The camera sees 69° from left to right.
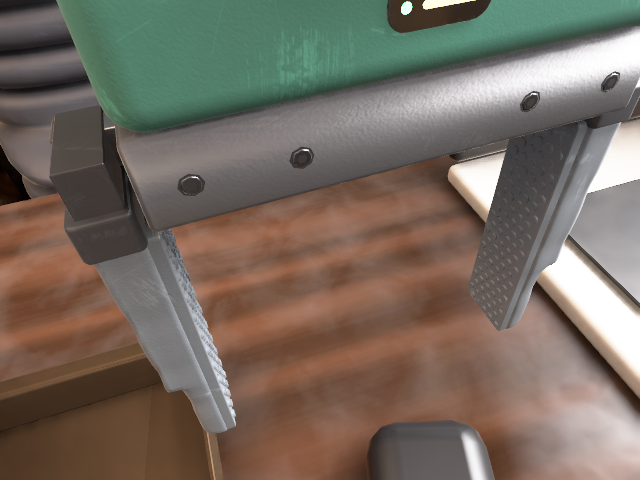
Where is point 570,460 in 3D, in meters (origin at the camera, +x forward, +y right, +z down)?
(0.246, 0.131, 0.115)

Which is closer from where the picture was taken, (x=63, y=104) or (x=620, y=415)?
(x=620, y=415)

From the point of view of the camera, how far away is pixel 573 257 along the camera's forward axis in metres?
0.321

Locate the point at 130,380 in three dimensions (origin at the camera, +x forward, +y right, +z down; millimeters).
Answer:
(268, -108, 80)

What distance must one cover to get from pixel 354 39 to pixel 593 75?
2.29 inches

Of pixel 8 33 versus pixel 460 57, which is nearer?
pixel 460 57

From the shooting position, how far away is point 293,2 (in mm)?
68

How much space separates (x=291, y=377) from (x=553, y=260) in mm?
174

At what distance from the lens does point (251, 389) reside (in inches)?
11.14

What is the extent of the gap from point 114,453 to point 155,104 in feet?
0.792

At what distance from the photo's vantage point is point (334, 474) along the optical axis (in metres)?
0.246

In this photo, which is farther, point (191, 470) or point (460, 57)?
point (191, 470)

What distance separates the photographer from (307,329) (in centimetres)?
31.2

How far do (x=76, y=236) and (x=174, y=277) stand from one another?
0.083 feet

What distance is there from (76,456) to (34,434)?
0.102 feet

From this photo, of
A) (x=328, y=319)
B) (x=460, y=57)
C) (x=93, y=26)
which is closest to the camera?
(x=93, y=26)

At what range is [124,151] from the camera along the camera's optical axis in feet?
0.246

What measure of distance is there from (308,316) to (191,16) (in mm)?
268

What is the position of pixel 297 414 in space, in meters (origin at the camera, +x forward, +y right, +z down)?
(0.271, -0.013, 0.101)

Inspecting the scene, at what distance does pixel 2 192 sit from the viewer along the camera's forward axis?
1386 millimetres

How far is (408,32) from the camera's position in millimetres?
77

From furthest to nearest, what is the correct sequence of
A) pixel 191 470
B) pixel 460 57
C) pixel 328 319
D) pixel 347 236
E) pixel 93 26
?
1. pixel 347 236
2. pixel 328 319
3. pixel 191 470
4. pixel 460 57
5. pixel 93 26

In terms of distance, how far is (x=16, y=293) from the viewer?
34.7 centimetres
